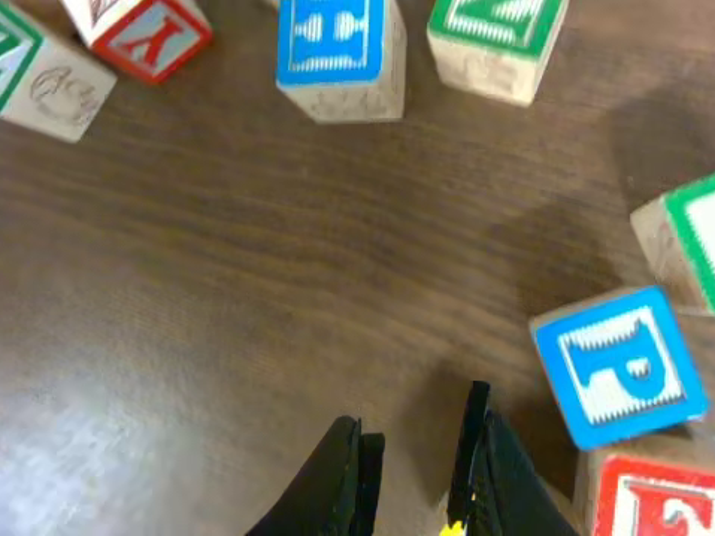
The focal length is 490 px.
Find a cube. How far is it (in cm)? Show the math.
Position in the image: (491, 35)
Edges: (433, 52), (550, 52)
Apparent size = 550 - 433 = 117 px
Real size ≈ 3.1 cm
Depth = focal length × real size / apparent size = 490 × 3.1 / 117 = 13.0 cm
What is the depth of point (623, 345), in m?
0.112
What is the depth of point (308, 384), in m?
0.161
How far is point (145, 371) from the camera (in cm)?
17.4
